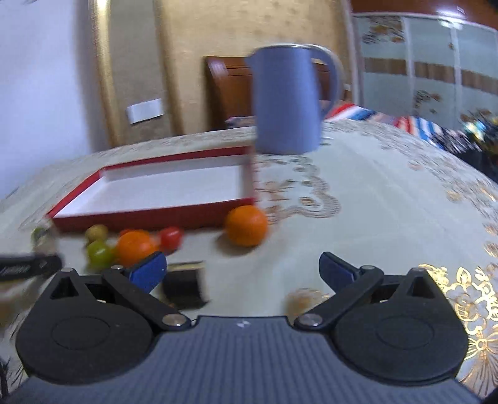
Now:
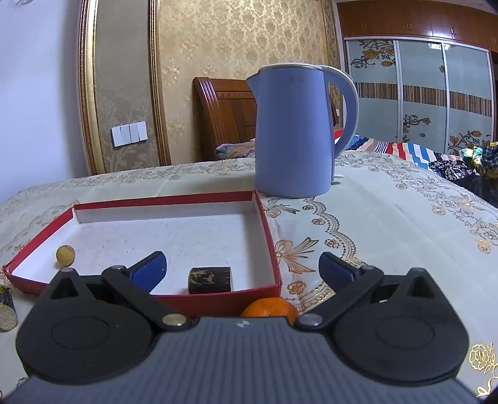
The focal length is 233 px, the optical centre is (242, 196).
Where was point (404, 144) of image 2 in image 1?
[410, 119]
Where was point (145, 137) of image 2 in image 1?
[160, 113]
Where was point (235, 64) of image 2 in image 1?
[243, 42]
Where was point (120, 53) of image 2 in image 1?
[132, 38]
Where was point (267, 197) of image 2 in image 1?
[263, 154]
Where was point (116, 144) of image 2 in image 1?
[133, 121]
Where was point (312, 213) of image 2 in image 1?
[296, 163]
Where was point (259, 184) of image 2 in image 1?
[260, 146]
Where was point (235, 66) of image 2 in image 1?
[243, 44]
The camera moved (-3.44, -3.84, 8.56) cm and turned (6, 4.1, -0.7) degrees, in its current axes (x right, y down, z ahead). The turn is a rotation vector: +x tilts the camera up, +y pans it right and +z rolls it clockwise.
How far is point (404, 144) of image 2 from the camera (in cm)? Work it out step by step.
Same point in image 1: (410, 119)
Lens distortion: too large to triangulate
Depth ~ 175.7 cm
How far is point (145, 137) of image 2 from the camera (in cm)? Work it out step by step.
Same point in image 1: (160, 113)
Lens distortion: too large to triangulate
Depth ~ 102.7 cm
